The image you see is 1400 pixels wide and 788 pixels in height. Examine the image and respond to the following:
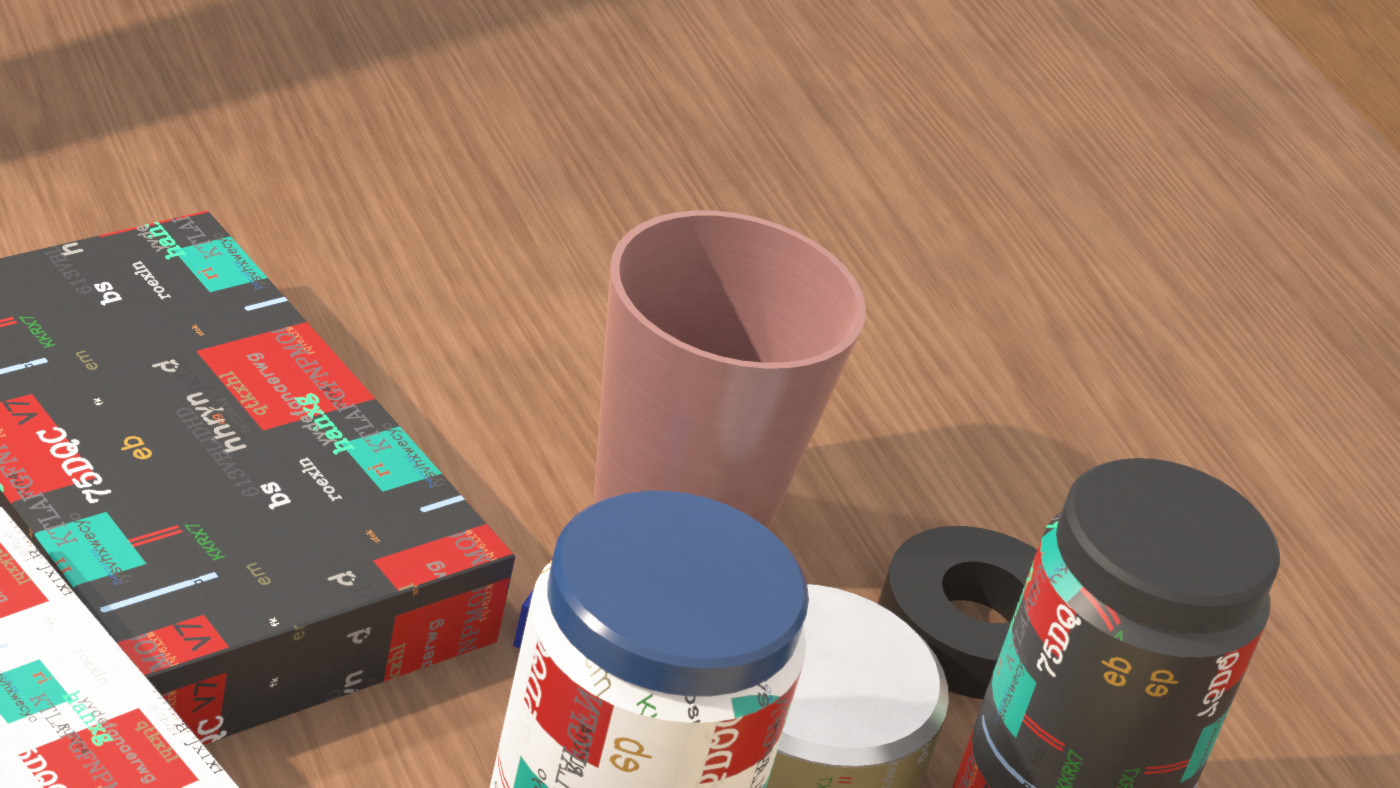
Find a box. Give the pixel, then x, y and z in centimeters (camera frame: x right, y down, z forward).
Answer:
[226, 481], at (-15.6, 2.9, 95.6)

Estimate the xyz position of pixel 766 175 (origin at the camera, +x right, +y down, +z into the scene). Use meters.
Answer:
(0.029, -0.094, 1.243)

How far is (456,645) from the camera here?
967 mm

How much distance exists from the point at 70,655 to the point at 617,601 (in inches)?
6.56

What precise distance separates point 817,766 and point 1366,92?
2234 millimetres

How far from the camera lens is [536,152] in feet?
4.006

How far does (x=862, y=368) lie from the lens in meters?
1.146

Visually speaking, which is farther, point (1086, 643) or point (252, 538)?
point (252, 538)

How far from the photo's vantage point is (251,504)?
0.949 meters

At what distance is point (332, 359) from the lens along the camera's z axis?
3.338 feet

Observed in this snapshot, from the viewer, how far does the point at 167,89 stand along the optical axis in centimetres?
120.3

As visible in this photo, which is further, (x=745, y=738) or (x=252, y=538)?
(x=252, y=538)

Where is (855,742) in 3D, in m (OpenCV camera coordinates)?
(0.050, 0.112, 0.927)

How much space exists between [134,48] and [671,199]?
236 mm

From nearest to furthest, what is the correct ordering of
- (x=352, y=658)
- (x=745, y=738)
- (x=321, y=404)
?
(x=745, y=738) → (x=352, y=658) → (x=321, y=404)

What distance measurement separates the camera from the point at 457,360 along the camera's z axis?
1098 mm

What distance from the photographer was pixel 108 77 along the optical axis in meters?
1.201

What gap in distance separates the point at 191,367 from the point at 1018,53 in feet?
1.695
